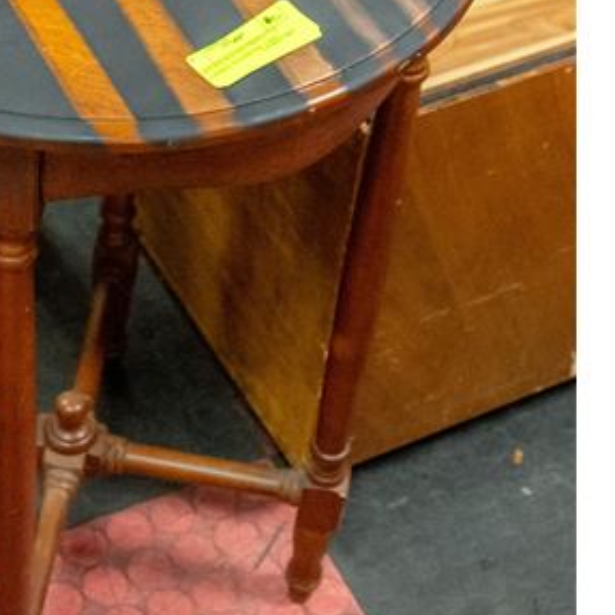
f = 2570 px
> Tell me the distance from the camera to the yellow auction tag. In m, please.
1.45 m
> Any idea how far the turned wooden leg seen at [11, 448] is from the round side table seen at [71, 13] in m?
0.29 m
